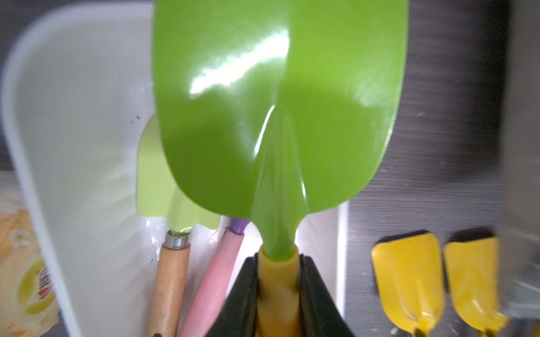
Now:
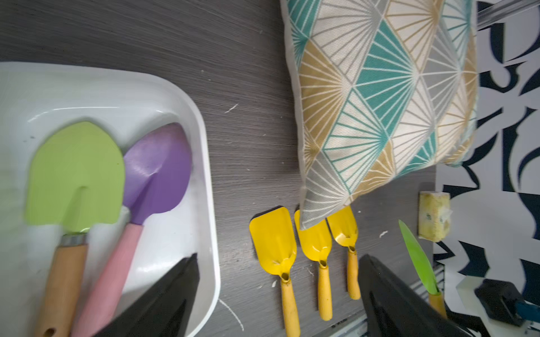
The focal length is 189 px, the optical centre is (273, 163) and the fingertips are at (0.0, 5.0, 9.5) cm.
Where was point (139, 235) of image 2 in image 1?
[238, 247]
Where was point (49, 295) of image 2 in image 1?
[156, 298]
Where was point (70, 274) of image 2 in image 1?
[173, 279]
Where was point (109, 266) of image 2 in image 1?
[207, 279]
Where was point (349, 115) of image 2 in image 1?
out of view
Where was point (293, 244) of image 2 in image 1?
[440, 291]
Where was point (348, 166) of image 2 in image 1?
out of view
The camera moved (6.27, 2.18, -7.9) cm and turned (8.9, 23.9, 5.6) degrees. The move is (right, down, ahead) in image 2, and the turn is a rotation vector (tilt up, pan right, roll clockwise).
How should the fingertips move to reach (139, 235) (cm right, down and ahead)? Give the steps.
In image 1: (238, 247)
Lens distortion: small
Without the rotation = (238, 247) rotated by (-8.9, -23.9, -5.6) degrees = (148, 315)
Shift in y = 315 - 235 = 80 px
Pixels from centre = 315 - 163 = 152 px
Depth = (focal length * move down - pixels from centre * move ahead) / shift = (189 * 2.18 - 152 * (-7.9)) / 80 = (412.02 - (-1200.8)) / 80 = 1612.82 / 80 = 20.2 cm
Right of the camera: about -14.4 cm
Down from the camera: about 7.3 cm
From the fingertips = (right, down, depth) - fingertips = (-14.4, 7.3, 20.2) - (0.0, 5.0, 9.5) = (-14.4, 2.3, 10.7) cm
Between the fingers? no
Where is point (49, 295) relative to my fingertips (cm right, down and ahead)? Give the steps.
In image 1: (156, 298)
Lens distortion: small
Without the rotation = (156, 298) rotated by (-8.9, -23.9, -5.6) degrees = (-22, 473)
Shift in y = 473 - 295 = 178 px
Pixels from centre = 473 - 163 = 310 px
Depth = (focal length * move down - pixels from centre * move ahead) / shift = (189 * 2.18 - 310 * (-7.9)) / 178 = (412.02 - (-2449)) / 178 = 2861.02 / 178 = 16.1 cm
Right of the camera: about -19.2 cm
Down from the camera: about 10.6 cm
From the fingertips = (right, down, depth) - fingertips = (-19.2, 10.6, 16.1) - (0.0, 5.0, 9.5) = (-19.2, 5.6, 6.6) cm
Between the fingers? no
